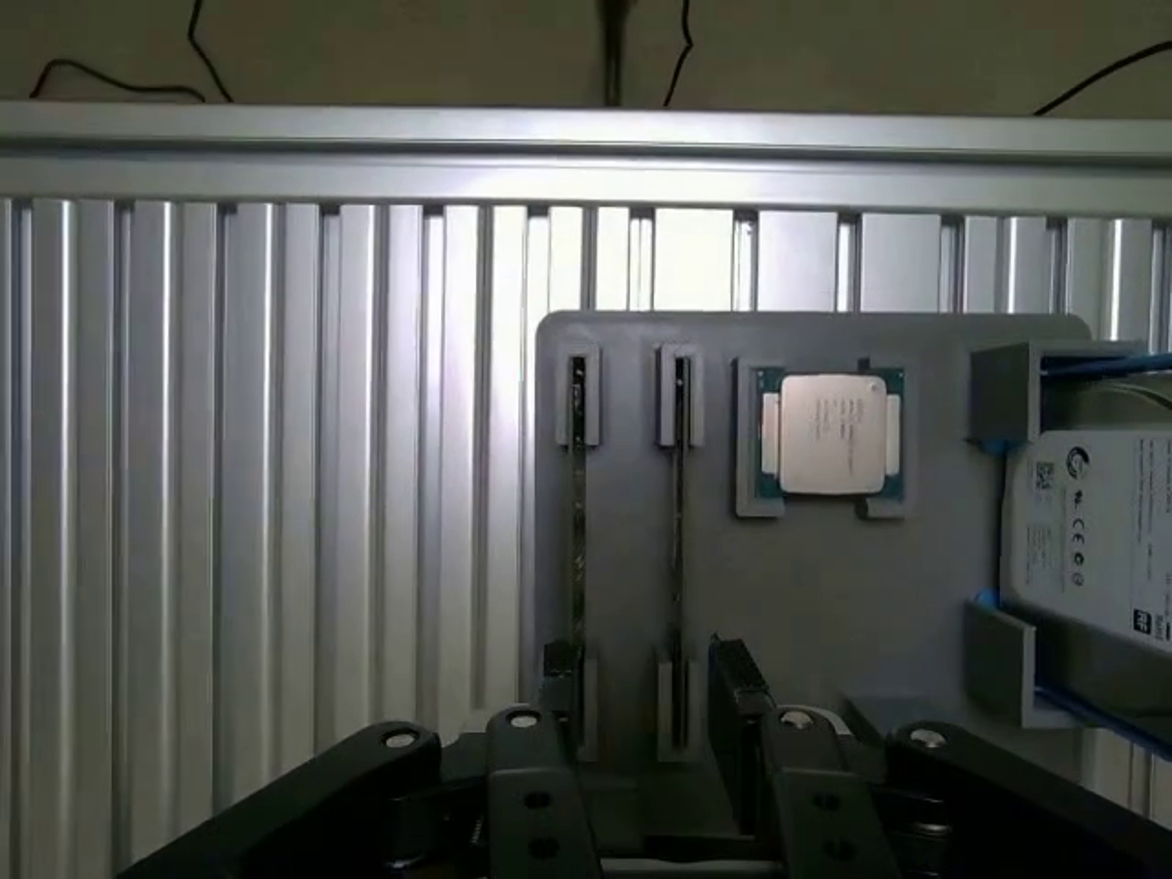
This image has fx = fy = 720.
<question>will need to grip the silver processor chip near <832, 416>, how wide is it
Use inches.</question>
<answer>Roughly 1.5 inches.</answer>
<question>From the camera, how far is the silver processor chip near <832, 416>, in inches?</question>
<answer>Roughly 10.0 inches.</answer>
